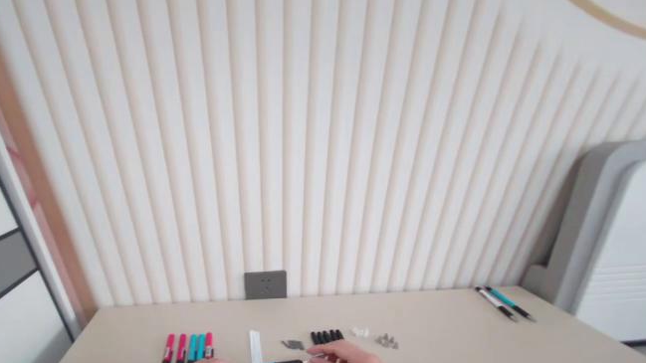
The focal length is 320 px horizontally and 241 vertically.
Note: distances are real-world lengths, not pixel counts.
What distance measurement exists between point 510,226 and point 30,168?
91.8cm

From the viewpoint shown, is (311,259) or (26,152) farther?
(311,259)

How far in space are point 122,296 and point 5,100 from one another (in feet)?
1.615

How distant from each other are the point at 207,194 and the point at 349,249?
0.325 m

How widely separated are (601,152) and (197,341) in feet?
2.877

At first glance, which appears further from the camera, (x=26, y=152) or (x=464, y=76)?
(x=464, y=76)

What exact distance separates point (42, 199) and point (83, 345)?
1.126 feet

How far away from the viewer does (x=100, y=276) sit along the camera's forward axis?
524 millimetres

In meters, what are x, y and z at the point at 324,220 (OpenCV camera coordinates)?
(0.002, 0.101, 0.618)

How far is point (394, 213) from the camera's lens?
656mm

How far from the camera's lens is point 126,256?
52.6 cm

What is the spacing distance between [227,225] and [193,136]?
21.4cm

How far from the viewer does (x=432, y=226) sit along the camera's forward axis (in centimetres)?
69.3

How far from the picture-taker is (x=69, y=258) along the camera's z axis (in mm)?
499

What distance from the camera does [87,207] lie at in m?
0.485

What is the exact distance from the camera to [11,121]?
1.367 ft

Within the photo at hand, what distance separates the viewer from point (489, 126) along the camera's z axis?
25.51 inches

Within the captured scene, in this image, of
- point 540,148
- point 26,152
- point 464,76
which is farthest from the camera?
point 540,148

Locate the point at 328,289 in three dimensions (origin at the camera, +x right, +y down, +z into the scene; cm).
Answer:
(1.5, 31.6, 67.0)

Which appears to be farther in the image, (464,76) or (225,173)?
(464,76)

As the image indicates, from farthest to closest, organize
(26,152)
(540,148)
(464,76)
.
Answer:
1. (540,148)
2. (464,76)
3. (26,152)

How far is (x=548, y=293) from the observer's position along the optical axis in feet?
2.467

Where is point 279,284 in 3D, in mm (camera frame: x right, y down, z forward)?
(-87, 285, 623)
